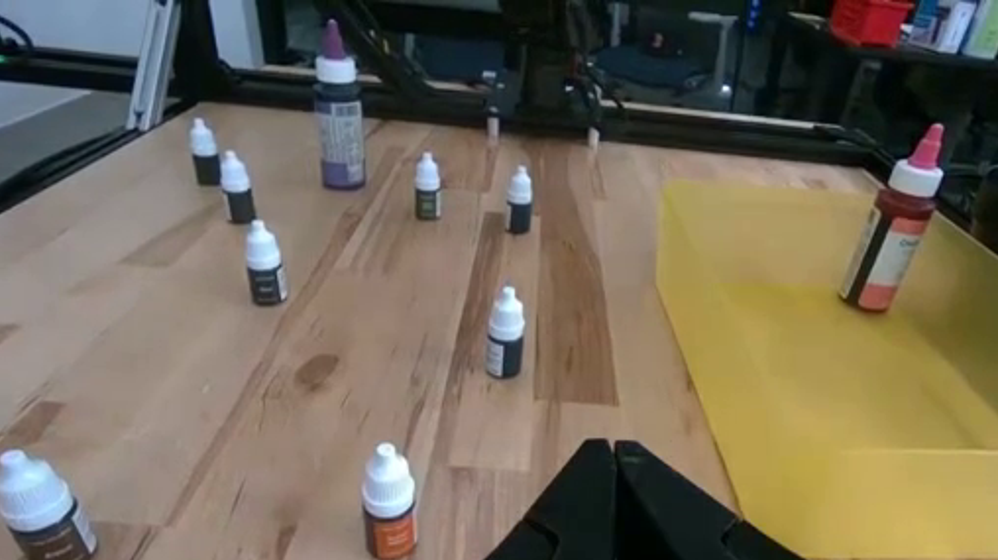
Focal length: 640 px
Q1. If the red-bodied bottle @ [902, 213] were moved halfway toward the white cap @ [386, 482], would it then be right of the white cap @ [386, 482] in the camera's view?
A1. yes

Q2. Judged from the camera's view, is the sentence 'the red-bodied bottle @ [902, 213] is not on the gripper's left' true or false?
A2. true

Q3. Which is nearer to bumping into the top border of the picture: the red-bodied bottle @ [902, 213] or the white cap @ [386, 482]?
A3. the red-bodied bottle

